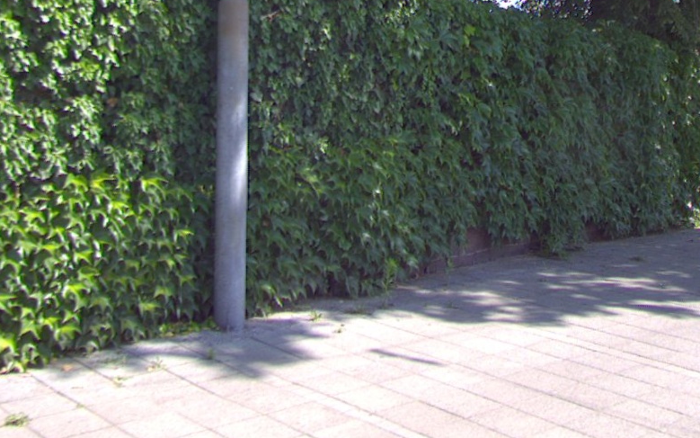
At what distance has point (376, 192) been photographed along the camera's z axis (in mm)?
7075

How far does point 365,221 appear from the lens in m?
6.87

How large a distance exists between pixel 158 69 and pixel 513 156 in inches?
154

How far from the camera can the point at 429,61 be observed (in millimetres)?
7537

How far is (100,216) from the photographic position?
494 cm

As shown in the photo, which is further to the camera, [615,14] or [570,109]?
[615,14]

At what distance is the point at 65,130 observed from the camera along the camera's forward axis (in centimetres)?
503

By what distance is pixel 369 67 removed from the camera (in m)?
6.83

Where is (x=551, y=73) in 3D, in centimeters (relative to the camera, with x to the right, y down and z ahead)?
(197, -138, 872)

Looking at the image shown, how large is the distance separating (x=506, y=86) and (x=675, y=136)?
322cm

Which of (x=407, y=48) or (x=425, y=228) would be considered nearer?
(x=407, y=48)

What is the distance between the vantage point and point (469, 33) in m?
7.59

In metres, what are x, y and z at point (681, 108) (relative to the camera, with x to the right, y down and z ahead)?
(3.89, -1.26, 10.57)

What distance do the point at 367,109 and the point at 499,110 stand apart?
1.89 metres

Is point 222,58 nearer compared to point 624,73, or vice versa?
point 222,58

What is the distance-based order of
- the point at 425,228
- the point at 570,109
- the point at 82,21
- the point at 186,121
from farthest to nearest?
1. the point at 570,109
2. the point at 425,228
3. the point at 186,121
4. the point at 82,21

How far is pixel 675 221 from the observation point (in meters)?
10.5

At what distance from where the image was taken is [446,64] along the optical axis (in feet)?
24.4

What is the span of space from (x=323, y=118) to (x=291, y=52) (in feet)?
2.13

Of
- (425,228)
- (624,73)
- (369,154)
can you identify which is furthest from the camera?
(624,73)

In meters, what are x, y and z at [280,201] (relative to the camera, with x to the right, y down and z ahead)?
(-0.47, -0.12, 6.05)

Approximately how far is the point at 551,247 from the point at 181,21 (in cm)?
462

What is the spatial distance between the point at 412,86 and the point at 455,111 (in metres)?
0.49
